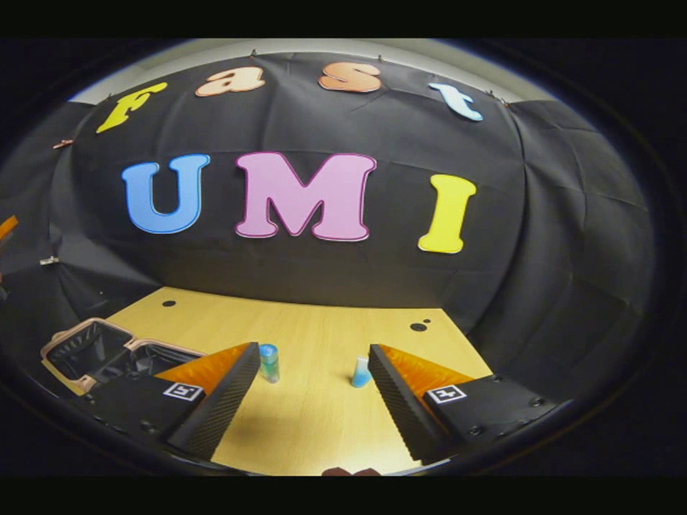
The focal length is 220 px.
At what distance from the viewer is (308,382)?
402mm

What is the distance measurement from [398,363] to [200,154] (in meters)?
0.671

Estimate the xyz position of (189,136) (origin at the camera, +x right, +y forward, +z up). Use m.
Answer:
(-0.423, 0.397, 0.429)

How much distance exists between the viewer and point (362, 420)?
0.303 meters

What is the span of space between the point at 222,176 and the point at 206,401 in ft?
1.953

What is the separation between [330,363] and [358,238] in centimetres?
38.1

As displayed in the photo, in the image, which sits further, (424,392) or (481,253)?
(481,253)

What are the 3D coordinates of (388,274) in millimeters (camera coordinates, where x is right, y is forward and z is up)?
(143, 667, -57)

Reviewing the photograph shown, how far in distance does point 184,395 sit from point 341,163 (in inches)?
22.49

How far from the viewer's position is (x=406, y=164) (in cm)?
52.1

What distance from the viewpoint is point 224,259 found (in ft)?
1.946

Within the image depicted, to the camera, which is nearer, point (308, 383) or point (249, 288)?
point (308, 383)

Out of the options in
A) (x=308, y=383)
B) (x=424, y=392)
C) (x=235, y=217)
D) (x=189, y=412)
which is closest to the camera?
(x=189, y=412)

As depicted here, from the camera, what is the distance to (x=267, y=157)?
47.3cm

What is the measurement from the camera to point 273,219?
0.554m

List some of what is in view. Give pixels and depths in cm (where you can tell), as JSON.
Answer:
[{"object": "upright blue-capped teal bottle", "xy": [270, 362]}, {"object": "upright blue-and-white tube", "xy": [361, 373]}, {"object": "pale wooden tabletop", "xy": [310, 422], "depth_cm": 28.9}]

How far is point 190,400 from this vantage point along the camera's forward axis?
0.157 feet

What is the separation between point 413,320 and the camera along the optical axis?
0.694 metres
